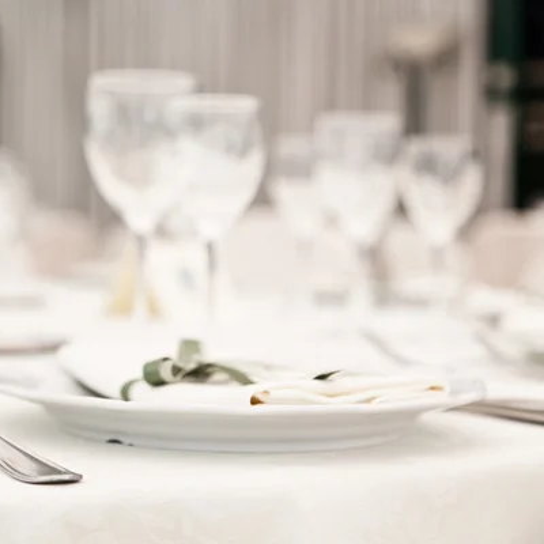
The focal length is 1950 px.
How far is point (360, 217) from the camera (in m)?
1.88
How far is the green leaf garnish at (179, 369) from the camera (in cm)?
128.3
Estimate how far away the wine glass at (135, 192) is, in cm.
166.6
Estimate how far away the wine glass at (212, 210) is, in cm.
162.3
